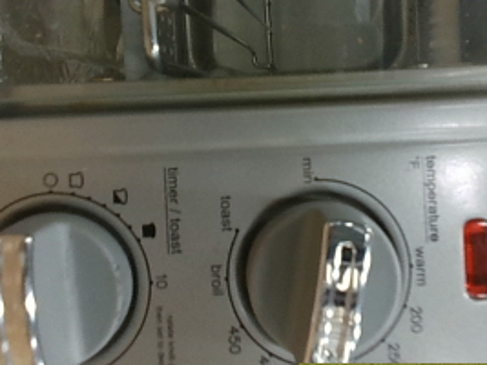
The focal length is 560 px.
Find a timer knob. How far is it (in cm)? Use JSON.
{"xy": [46, 287], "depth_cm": 11.6}
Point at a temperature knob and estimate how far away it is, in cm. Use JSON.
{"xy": [334, 278], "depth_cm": 10.9}
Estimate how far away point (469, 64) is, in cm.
14.3
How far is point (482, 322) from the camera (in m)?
0.135
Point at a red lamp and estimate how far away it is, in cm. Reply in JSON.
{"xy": [475, 267], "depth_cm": 13.5}
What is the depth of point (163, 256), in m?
0.130
